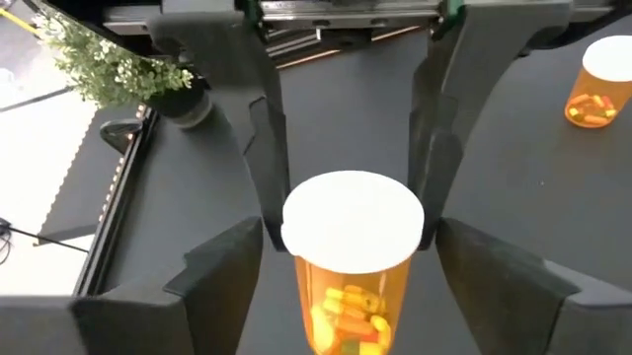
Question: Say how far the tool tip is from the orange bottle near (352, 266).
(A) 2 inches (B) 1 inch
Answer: (B) 1 inch

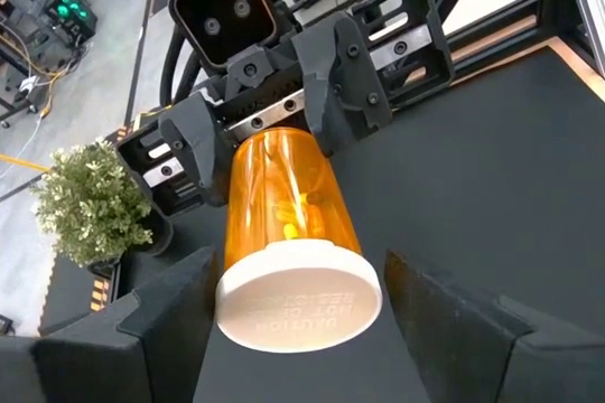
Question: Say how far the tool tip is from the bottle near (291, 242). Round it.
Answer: 1 inch

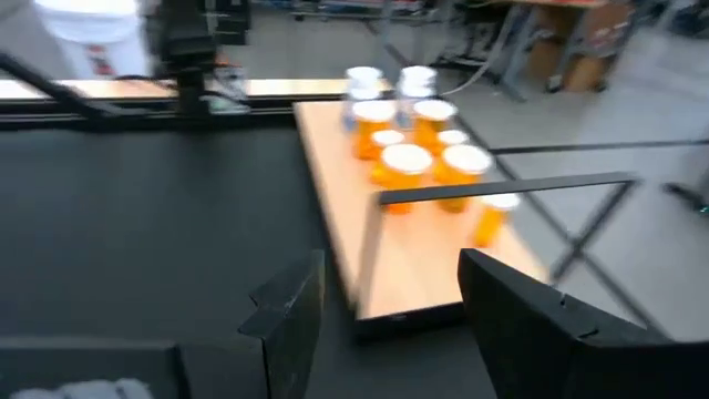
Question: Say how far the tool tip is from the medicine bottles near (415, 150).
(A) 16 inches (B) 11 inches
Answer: (B) 11 inches

